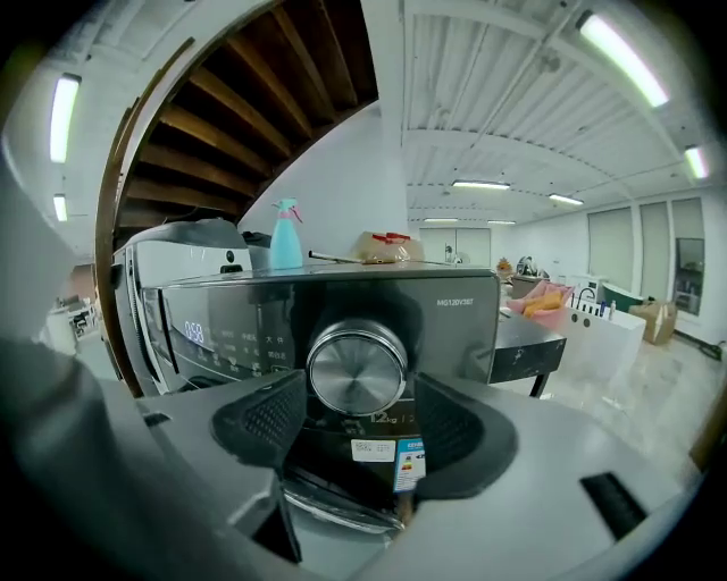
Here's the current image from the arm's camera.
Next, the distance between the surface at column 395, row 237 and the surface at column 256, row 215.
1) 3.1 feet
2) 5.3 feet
2
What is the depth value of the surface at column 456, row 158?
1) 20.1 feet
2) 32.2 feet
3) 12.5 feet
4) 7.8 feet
4
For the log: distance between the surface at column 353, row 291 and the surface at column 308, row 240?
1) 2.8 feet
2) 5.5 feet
2
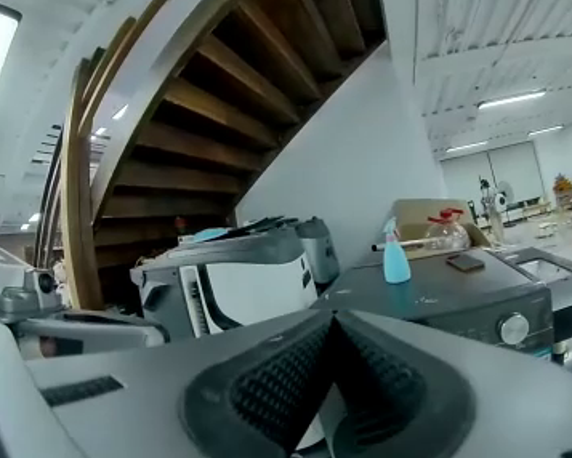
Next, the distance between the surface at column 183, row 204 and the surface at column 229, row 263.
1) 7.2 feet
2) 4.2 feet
2
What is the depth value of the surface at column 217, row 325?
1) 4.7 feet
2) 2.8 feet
2
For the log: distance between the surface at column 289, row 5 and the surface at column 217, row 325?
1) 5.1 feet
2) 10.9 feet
1
